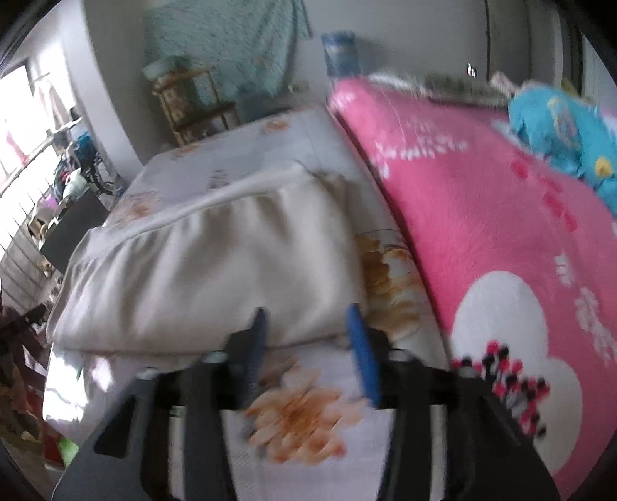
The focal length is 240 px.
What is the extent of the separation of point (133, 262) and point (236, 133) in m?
0.485

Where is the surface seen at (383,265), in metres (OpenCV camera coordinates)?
(0.071, 0.009, 0.209)

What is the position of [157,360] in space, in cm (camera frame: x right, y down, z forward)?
(-15.6, 11.0, 19.7)

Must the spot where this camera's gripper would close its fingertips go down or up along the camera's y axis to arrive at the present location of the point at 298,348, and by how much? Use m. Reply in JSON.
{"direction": "down", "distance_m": 0.041}

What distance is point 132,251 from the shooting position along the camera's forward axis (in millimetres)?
232

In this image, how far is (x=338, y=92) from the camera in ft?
2.069

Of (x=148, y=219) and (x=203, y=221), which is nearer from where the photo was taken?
(x=203, y=221)

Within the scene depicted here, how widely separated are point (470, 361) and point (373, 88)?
26.40 inches

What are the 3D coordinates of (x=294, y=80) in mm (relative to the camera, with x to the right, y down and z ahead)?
(-91, -1419, 1545)

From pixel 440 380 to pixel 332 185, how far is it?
23.7 centimetres

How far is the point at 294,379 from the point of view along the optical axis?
17.1cm

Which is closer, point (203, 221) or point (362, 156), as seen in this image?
point (203, 221)

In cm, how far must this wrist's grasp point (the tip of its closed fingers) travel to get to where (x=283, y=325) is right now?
5.4

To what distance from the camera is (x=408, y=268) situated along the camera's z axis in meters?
0.202

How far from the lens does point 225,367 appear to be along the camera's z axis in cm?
6.8

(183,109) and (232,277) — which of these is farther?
(183,109)

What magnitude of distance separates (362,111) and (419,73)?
0.268 m

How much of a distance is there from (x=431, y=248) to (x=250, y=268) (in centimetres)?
17.7

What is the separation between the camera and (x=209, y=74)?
1180 mm

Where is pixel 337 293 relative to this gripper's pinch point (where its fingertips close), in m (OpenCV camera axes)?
(0.023, -0.008, 0.048)

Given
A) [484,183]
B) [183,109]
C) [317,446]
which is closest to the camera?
[317,446]

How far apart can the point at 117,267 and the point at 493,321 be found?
1.279 ft

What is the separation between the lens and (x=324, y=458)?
126 mm

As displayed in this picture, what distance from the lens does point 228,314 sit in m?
0.181

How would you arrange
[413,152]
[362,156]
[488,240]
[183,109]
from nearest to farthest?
[488,240] < [413,152] < [362,156] < [183,109]

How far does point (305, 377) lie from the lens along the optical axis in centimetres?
17.0

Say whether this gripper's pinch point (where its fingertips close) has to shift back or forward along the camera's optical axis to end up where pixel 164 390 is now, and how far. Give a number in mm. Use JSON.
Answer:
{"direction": "back", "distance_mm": 72}
